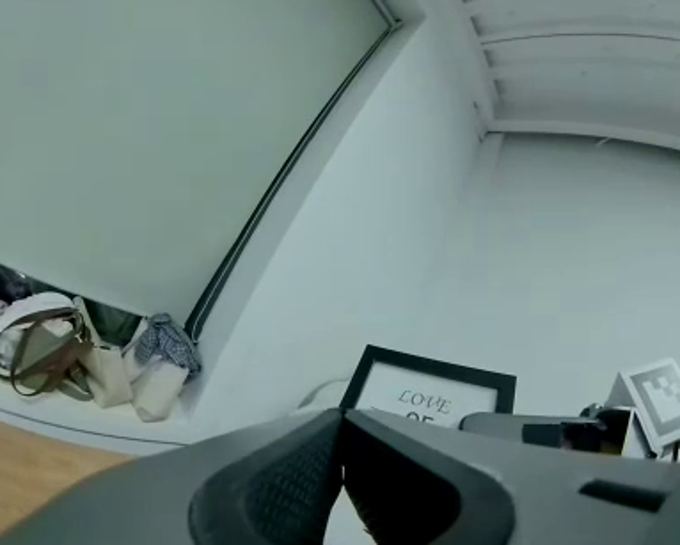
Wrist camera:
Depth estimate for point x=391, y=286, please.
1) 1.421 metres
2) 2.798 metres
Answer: 1)
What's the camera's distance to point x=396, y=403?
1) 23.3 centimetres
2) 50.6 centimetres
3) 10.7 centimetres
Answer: 1)
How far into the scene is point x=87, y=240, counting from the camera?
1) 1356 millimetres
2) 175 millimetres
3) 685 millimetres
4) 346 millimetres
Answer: 3)
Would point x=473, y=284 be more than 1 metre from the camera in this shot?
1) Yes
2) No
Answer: 1)
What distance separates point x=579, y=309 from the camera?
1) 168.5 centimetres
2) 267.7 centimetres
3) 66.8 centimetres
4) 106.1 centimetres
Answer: 4)
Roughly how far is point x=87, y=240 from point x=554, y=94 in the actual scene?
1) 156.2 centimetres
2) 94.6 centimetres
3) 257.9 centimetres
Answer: 3)
